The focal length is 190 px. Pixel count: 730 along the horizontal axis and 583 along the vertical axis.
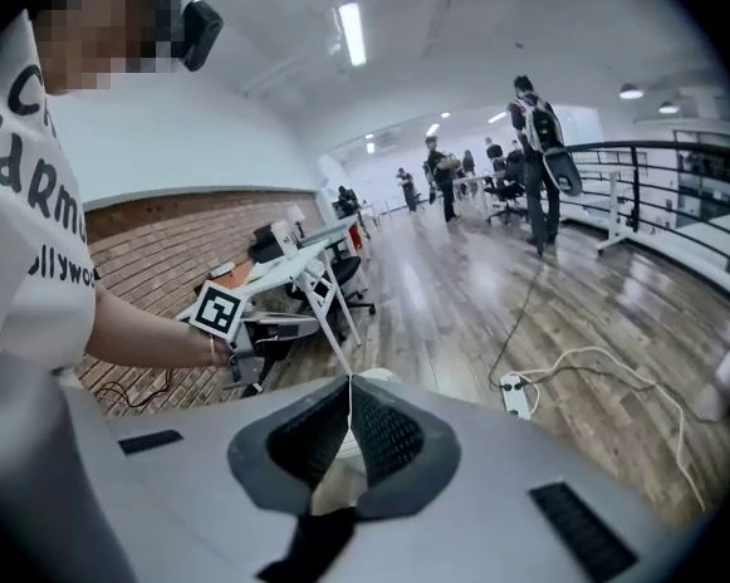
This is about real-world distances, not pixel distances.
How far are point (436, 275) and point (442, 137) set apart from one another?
4.305 meters

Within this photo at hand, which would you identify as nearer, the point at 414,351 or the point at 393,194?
the point at 414,351

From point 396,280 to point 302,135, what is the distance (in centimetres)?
331.2

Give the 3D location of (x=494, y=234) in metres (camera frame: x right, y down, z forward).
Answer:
(1.776, -0.760, 2.280)

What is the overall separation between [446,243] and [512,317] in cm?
172.7

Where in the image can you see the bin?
(380, 375)

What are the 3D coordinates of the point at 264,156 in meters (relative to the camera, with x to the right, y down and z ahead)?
(-1.141, -1.558, 1.720)

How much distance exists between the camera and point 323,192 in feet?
11.364

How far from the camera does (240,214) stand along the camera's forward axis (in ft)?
4.628

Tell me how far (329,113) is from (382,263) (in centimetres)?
300.7

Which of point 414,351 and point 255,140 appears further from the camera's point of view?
point 255,140

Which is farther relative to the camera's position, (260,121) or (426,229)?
(426,229)

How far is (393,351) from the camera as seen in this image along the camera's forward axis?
1.199m

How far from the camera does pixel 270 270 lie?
84.6cm

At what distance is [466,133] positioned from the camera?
3559 mm

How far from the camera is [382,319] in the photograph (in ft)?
5.014

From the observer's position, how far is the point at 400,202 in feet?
16.363

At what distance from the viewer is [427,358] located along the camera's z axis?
3.480ft
